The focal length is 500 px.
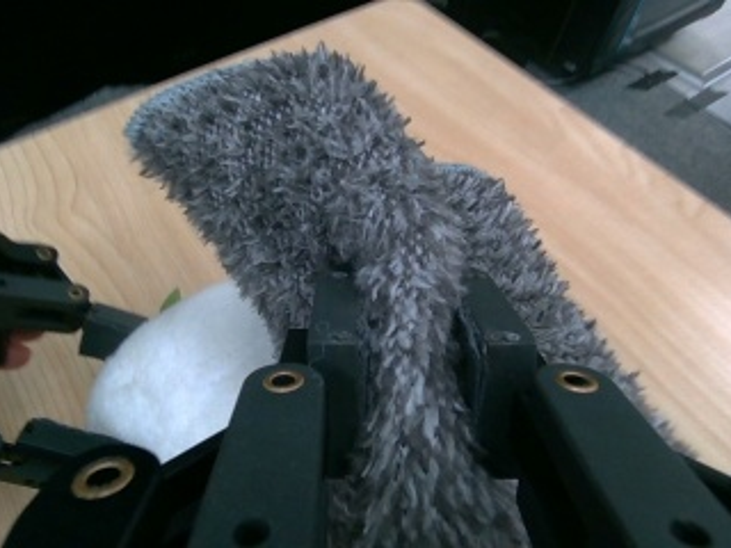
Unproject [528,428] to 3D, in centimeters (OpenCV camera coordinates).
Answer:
(2.3, 2.2, 7.0)

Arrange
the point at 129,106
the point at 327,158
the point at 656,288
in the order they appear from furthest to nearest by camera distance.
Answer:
1. the point at 129,106
2. the point at 656,288
3. the point at 327,158

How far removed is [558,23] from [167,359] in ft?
4.820

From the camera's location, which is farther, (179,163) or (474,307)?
(179,163)

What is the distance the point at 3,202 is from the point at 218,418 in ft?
0.948

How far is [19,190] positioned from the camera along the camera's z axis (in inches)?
13.31

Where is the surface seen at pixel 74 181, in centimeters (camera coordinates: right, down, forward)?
(-20.3, -6.5, 34.3)

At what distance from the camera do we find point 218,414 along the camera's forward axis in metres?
0.148

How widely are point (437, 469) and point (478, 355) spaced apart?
0.018m

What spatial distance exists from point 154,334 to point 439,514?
0.423ft

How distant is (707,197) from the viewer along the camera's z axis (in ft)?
3.931

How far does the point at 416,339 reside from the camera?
0.266 ft

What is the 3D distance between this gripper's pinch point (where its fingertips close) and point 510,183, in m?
0.258

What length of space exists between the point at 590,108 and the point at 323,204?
1.486m

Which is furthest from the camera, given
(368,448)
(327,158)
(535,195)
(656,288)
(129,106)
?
(129,106)

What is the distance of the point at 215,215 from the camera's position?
10.6 centimetres

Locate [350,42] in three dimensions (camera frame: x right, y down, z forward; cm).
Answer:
(-1.3, -20.4, 43.4)

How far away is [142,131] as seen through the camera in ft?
0.364

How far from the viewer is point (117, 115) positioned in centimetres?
38.0

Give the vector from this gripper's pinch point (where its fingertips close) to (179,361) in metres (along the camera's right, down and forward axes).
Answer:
(-0.068, 0.022, 0.048)

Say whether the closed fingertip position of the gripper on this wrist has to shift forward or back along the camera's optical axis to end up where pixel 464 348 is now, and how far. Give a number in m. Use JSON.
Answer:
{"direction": "back", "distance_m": 0.030}

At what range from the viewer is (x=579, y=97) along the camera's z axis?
1396mm

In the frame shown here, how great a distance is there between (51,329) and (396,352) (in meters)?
0.164

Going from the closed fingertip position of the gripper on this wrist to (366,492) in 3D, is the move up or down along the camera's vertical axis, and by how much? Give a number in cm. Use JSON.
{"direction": "down", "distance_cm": 2.6}

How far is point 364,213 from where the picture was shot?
93mm

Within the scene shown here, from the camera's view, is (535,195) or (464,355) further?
(535,195)

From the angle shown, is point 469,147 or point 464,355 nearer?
point 464,355
